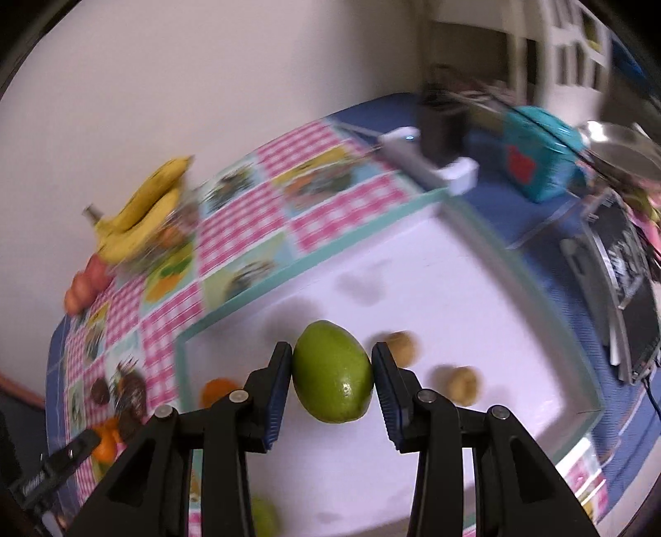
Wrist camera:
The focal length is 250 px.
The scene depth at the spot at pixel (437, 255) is 7.7 inches.
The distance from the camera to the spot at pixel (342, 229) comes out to 9.3 inches.
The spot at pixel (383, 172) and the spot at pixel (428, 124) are 3.1 inches apart.
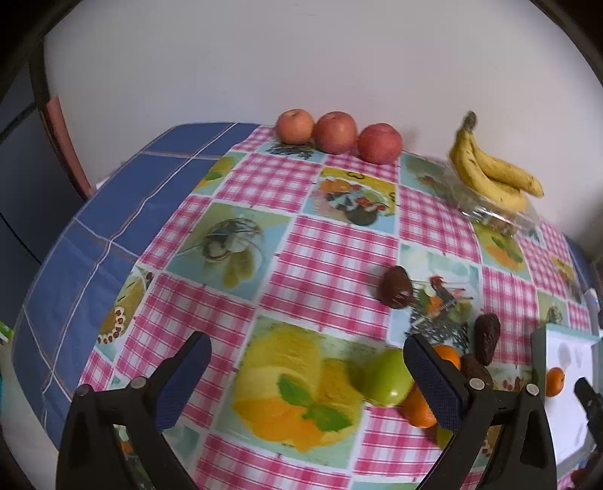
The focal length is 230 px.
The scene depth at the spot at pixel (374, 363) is 6.3 inches.
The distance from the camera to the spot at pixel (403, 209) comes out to 11.0 inches.
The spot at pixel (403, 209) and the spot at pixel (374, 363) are 8.1 inches apart.
